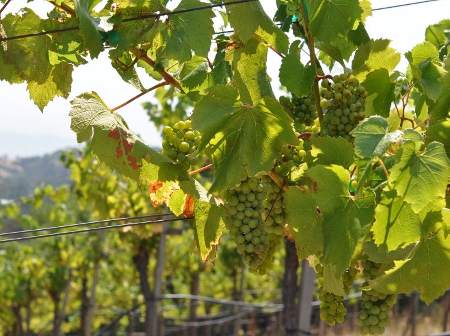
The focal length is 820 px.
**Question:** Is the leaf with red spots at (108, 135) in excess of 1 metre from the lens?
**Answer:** Yes

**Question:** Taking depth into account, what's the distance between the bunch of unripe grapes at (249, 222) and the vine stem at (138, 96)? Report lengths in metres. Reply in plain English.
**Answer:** Around 0.28 metres.

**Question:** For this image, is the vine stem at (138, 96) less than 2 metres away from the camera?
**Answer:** Yes

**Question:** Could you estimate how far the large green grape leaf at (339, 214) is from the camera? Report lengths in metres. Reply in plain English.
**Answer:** Approximately 1.15 metres.

